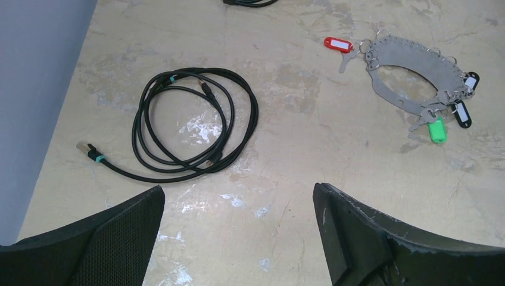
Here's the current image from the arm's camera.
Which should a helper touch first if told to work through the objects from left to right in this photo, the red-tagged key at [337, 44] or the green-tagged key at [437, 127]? the red-tagged key
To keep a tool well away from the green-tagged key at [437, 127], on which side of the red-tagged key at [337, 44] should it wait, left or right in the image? left
